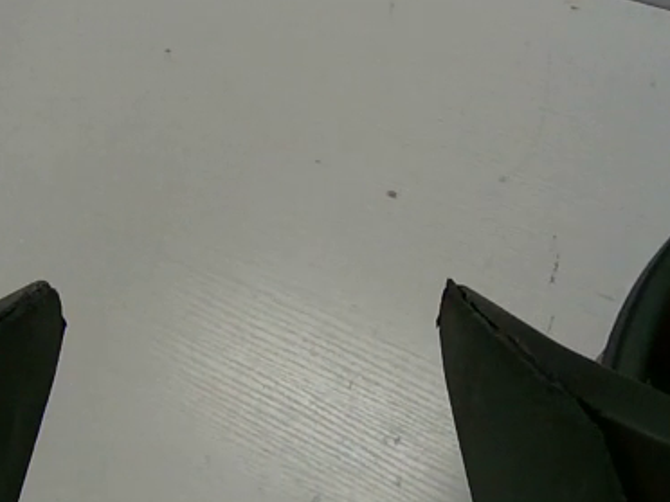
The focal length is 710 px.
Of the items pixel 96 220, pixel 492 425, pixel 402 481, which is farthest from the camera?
pixel 96 220

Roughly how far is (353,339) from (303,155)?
134 millimetres

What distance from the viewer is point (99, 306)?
17.52 inches

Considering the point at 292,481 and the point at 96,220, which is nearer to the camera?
the point at 292,481

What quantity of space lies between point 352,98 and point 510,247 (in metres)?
0.15

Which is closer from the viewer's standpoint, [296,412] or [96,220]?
[296,412]

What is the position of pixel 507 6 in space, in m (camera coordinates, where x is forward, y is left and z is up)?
(0.528, -0.128, 0.183)

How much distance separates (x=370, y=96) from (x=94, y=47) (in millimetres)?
218

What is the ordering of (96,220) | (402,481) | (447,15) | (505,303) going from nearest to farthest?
(402,481) → (505,303) → (96,220) → (447,15)

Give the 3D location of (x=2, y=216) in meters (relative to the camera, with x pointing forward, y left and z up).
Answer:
(0.474, 0.232, 0.024)

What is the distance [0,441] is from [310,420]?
30.9 centimetres

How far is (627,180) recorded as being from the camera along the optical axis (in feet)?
1.54

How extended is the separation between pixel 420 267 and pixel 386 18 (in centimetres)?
20.1

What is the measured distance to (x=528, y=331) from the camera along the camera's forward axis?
118mm

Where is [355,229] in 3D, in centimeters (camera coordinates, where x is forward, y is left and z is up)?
(46.1, -1.3, 1.4)

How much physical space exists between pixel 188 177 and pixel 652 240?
303 millimetres

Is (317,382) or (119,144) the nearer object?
(317,382)

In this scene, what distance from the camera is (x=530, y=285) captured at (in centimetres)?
44.3

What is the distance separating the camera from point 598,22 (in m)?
0.52

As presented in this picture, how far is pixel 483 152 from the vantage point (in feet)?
1.58

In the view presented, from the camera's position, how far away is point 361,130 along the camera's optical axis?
490mm

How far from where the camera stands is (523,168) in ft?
1.56

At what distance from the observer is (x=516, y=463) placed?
105mm
